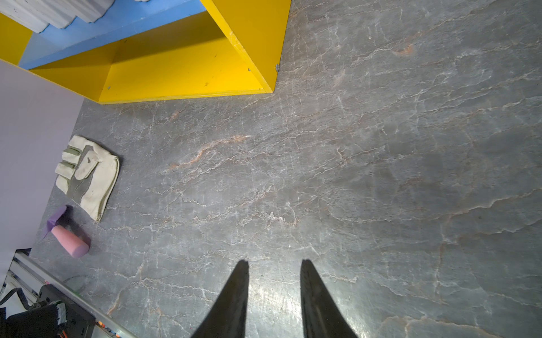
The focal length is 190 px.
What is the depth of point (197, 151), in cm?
32.0
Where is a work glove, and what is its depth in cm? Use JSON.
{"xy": [87, 169], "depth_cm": 42.6}
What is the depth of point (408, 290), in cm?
17.5
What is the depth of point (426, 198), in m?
0.19
